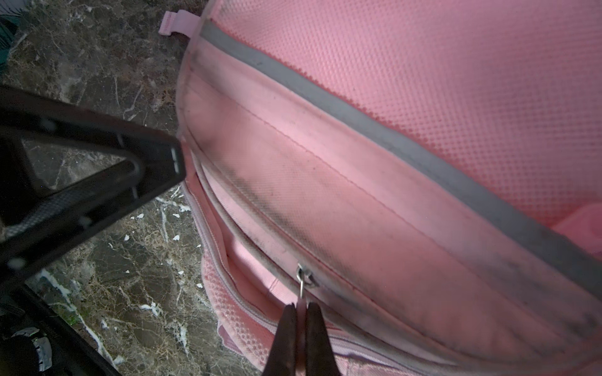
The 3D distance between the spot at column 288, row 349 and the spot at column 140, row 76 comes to 32.1 cm.
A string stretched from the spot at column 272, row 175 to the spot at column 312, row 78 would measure 4.1 cm.
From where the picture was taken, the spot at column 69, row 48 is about 28.4 cm away.
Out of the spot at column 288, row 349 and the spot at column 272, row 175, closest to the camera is the spot at column 288, row 349.
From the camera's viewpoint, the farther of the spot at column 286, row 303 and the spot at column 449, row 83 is the spot at column 286, row 303.
